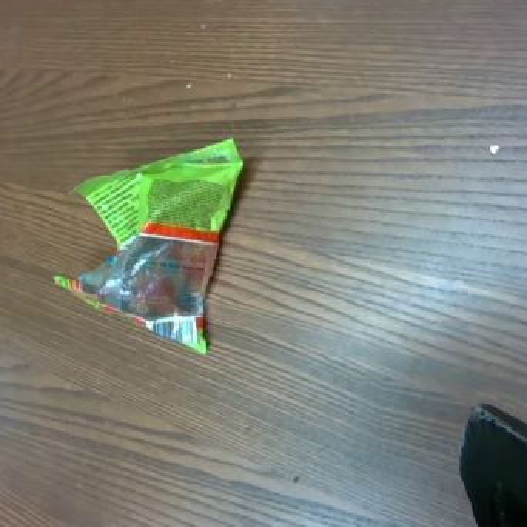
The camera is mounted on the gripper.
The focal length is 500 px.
* **the bright green snack packet located at column 162, row 202 left/right of gripper:** left
* **remaining gripper advance to the bright green snack packet located at column 162, row 202 (centimeters):** 27.7
